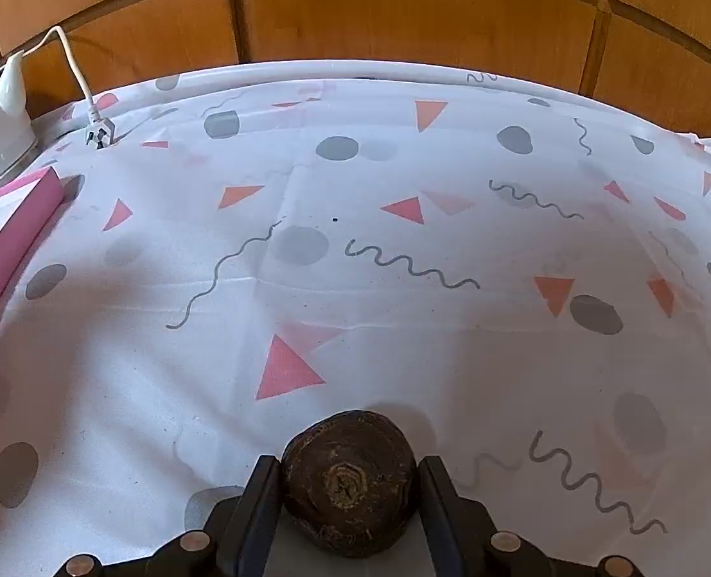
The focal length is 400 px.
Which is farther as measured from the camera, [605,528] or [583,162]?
[583,162]

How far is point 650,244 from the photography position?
22.3 centimetres

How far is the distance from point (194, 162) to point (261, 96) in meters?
0.13

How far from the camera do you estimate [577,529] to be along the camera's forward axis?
4.00 inches

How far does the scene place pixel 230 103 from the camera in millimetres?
352

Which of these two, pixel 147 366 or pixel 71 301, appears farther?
pixel 71 301

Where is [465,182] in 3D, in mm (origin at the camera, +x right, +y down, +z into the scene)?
(73, -74, 255)

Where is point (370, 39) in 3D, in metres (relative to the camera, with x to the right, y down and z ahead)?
(0.017, -0.273, 0.368)

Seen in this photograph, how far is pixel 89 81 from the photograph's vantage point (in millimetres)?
379

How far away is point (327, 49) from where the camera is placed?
379 mm

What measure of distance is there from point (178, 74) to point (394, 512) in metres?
0.47

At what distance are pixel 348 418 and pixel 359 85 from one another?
349 mm

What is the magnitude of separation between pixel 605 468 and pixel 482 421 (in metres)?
0.06

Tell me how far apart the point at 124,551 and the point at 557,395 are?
0.572ft

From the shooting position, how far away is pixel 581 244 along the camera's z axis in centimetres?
21.4

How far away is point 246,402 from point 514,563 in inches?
4.26

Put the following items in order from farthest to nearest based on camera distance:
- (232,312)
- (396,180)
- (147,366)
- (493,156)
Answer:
(493,156)
(396,180)
(232,312)
(147,366)

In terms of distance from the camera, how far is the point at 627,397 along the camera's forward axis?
0.14 metres

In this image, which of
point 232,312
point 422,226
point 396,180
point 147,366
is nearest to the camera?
point 147,366

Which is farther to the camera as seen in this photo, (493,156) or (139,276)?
(493,156)

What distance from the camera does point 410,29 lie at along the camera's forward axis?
1.166 ft

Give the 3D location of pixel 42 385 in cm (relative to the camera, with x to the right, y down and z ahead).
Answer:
(-14.6, 3.8, 13.8)

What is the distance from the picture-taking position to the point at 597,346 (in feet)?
0.53
